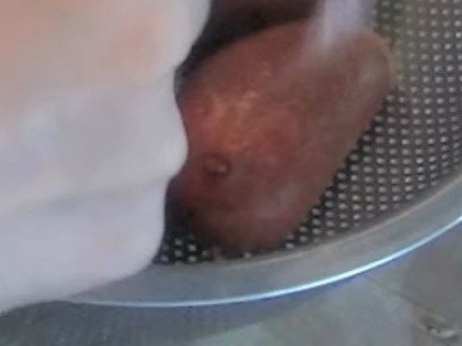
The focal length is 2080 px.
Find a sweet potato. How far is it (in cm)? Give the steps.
Position in the image: (274, 130)
Edges: (195, 229), (360, 31)
Size in the image = sqrt((360 - 195)^2 + (229 - 31)^2) = 258 px
Physical size ≈ 6.2 cm
Depth = focal length * physical size / size in the image = 2080 * 6.2 / 258 = 50.0 cm
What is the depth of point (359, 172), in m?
0.518
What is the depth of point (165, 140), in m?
0.367
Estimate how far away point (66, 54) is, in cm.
35.0
